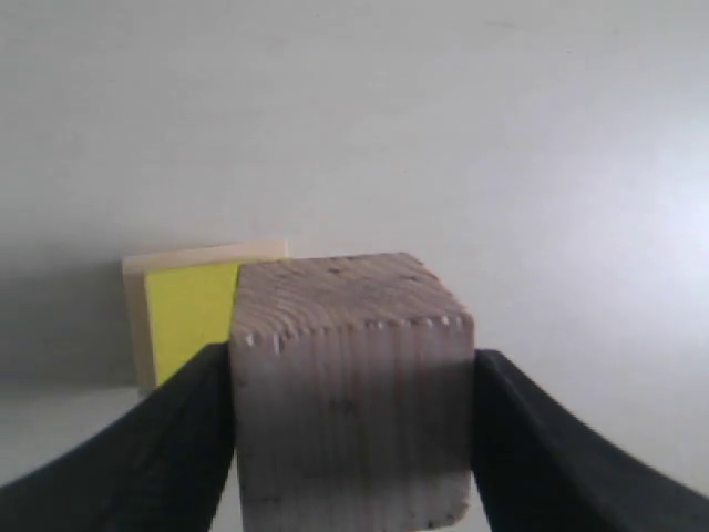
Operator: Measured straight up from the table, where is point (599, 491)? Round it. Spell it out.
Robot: Thirty centimetres
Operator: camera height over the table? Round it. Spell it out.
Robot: Thirty-six centimetres
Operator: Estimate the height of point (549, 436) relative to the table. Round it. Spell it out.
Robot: Twenty-nine centimetres
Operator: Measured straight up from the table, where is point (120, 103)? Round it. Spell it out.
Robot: Zero centimetres
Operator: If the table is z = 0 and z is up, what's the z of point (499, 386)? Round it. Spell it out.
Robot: Twenty-seven centimetres
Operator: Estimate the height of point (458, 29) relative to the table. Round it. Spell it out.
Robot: Zero centimetres
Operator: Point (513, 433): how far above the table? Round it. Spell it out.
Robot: Twenty-eight centimetres
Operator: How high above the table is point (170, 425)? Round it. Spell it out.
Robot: Twenty-seven centimetres
